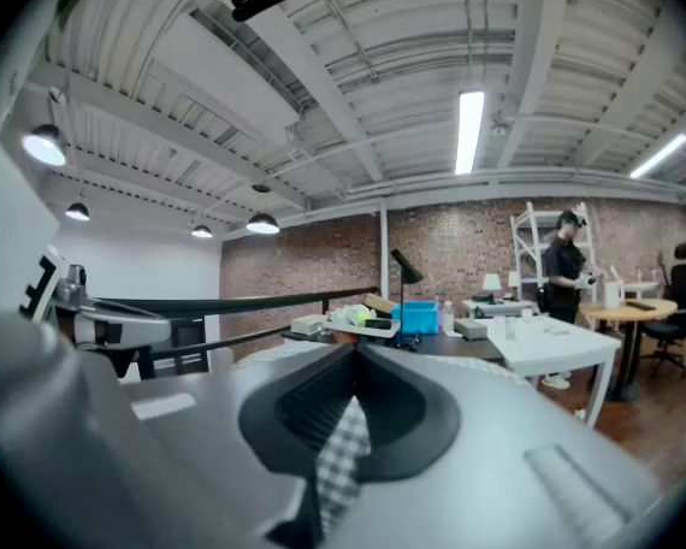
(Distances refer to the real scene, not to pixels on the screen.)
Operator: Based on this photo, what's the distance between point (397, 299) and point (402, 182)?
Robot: about 1.92 meters
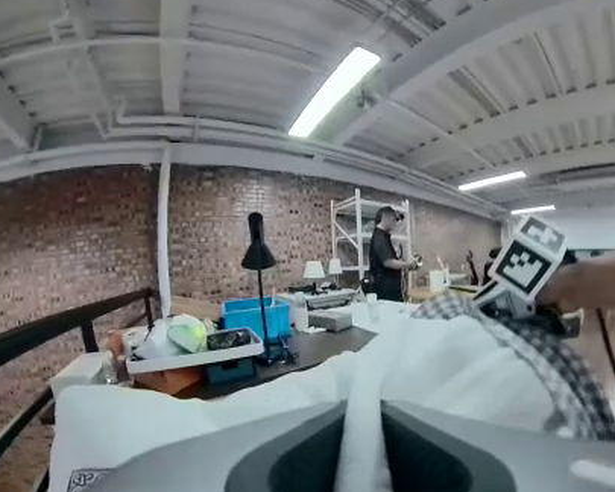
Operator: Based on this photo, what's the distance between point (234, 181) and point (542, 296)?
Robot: about 3.13 meters
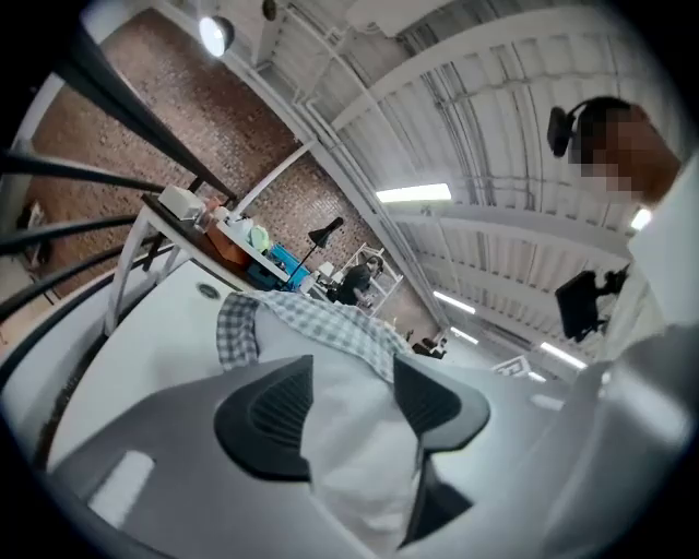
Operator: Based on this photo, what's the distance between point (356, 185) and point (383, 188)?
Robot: about 0.54 meters
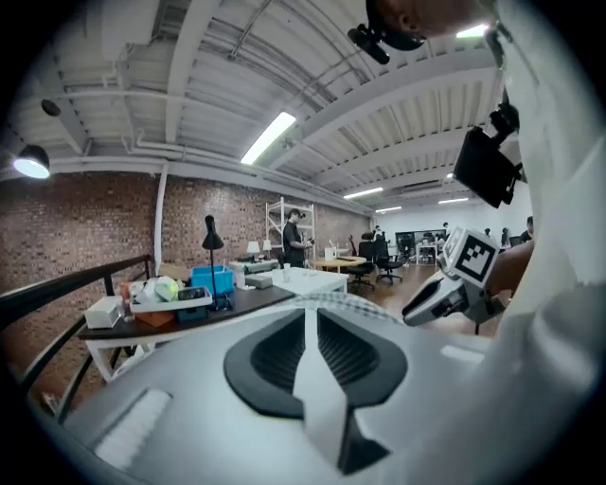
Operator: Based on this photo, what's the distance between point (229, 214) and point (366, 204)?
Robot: about 5.04 meters
